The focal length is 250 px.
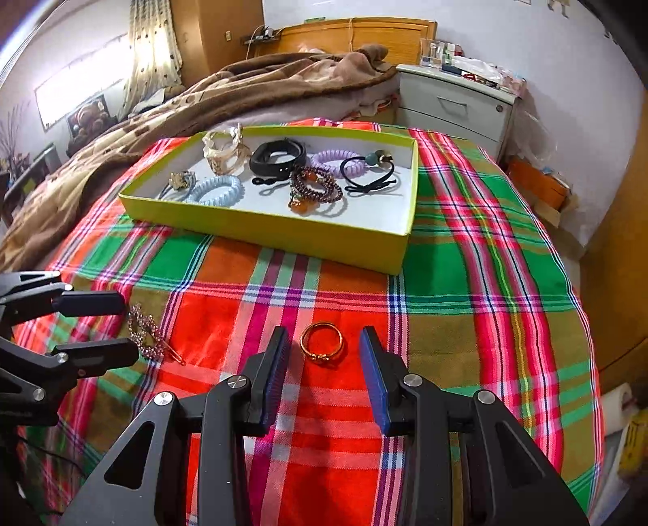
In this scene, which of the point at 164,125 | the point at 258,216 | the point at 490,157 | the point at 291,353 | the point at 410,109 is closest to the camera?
the point at 291,353

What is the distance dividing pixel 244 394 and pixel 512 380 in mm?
137

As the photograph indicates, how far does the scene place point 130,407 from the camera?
0.096 metres

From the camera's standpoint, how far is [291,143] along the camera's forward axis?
0.241 meters

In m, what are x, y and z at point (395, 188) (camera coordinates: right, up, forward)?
(0.064, 0.072, 0.203)

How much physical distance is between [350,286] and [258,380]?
82mm

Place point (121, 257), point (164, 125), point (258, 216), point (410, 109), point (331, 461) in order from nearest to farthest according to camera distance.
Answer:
point (331, 461) < point (258, 216) < point (121, 257) < point (164, 125) < point (410, 109)

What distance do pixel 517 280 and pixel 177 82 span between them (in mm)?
2788

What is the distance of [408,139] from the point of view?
0.681 ft

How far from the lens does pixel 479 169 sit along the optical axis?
0.234m

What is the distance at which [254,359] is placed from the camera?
0.094 meters

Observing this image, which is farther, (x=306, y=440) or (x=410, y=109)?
(x=410, y=109)

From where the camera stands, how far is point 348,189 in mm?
198

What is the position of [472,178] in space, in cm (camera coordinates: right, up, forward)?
(16.1, 10.1, 21.9)

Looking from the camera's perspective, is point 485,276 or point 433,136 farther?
point 433,136

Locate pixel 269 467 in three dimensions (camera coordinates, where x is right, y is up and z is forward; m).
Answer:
(-0.024, -0.089, 0.086)

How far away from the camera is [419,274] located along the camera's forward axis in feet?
0.483

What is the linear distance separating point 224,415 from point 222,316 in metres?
0.082

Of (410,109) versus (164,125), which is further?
(410,109)

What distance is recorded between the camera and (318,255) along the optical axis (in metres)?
0.155

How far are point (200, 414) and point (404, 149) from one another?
0.841 ft

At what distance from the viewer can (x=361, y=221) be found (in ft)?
0.581

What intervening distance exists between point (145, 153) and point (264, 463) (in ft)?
1.654
